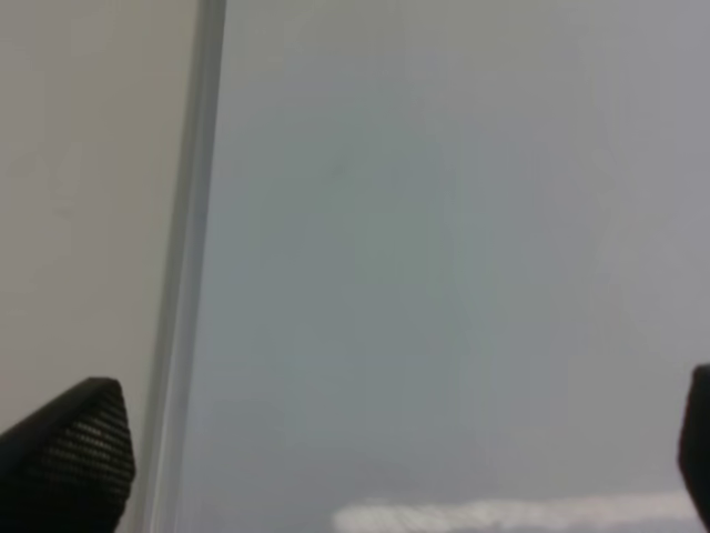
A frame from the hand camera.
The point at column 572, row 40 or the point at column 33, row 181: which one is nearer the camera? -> point at column 33, row 181
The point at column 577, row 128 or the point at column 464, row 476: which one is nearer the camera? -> point at column 464, row 476
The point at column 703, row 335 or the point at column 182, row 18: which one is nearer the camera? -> point at column 703, row 335
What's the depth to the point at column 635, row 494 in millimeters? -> 363
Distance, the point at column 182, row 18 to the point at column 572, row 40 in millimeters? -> 296
